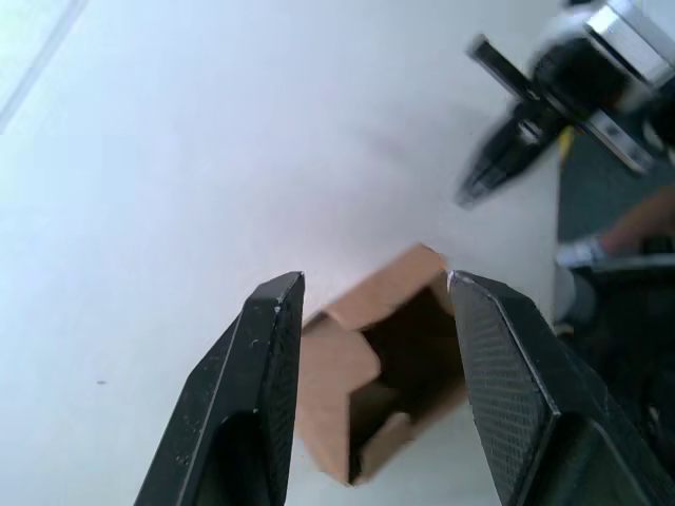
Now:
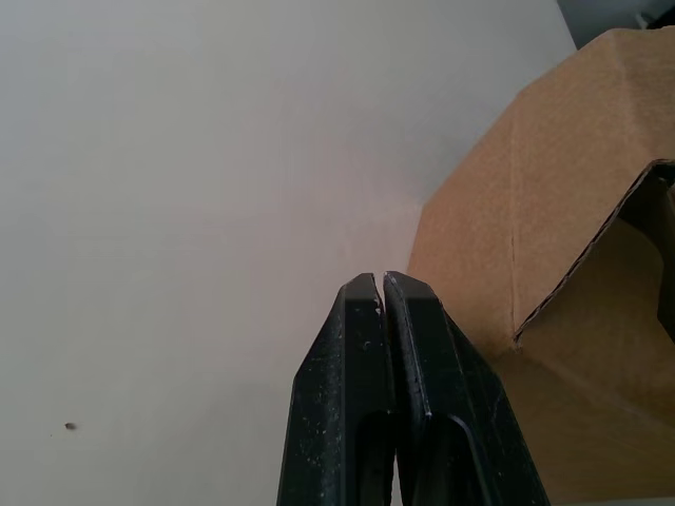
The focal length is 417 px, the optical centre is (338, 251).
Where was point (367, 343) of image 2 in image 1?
on the gripper
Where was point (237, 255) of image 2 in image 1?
[179, 301]
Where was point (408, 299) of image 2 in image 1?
on the gripper
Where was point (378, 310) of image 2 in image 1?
on the gripper
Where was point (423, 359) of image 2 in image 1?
on the gripper
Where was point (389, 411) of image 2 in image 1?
on the gripper
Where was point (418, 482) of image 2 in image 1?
on the gripper
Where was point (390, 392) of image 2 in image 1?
on the gripper
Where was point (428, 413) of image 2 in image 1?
on the gripper
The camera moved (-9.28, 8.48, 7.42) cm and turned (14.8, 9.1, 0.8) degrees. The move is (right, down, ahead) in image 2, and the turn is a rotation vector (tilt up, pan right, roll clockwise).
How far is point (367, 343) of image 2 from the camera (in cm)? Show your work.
In image 1: it moves with the camera, so can't triangulate
Depth: about 6.8 cm
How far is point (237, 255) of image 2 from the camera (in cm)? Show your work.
In image 1: (179, 301)
Lens distortion: small
With the camera's turn undone = (179, 301) rotated by (-14.8, -9.1, -0.8) degrees = (84, 429)
Parallax in y = 429 - 255 = 174 px
Pixels from centre = 429 - 251 = 178 px
Depth = (focal length * move down - pixels from centre * move ahead) / parallax = (417 * 8.48 - 178 * 7.42) / 174 = (3536.16 - 1320.76) / 174 = 2215.4 / 174 = 12.7 cm
